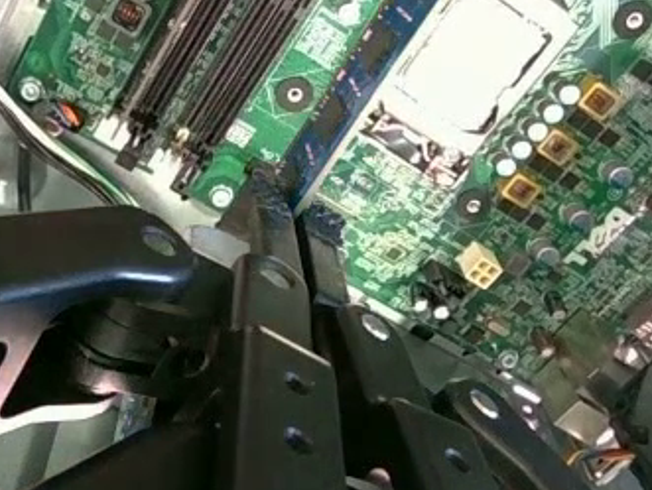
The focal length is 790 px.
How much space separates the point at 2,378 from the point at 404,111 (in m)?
0.187

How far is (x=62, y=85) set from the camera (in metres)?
0.245

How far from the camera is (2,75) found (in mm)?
245

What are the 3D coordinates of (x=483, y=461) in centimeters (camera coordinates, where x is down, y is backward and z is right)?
(2.6, -9.7, 1.9)

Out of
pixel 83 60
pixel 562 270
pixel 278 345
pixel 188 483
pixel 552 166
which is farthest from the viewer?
pixel 562 270

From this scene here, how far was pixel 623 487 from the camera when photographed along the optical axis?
0.933ft

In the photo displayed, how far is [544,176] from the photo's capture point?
279 millimetres

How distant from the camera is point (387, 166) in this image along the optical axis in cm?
27.1

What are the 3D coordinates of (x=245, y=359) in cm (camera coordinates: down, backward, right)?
(1.4, -9.2, -1.0)

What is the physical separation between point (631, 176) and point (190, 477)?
0.230 m

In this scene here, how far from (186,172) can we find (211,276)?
5.55 inches

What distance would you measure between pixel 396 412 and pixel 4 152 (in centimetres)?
20.9

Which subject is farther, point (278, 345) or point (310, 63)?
point (310, 63)

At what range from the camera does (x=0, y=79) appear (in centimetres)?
24.5

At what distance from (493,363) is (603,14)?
134 mm

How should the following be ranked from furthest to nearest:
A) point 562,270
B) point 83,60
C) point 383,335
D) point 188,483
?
point 562,270
point 83,60
point 383,335
point 188,483

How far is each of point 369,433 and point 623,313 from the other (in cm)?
23.3

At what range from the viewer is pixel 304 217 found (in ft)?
0.520

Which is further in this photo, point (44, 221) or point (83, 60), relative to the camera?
point (83, 60)

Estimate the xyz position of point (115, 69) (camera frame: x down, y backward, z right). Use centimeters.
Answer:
(-5.6, -24.5, -6.7)

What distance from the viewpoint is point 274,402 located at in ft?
0.287

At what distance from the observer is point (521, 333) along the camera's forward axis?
0.312 metres

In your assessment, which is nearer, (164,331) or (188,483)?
(188,483)
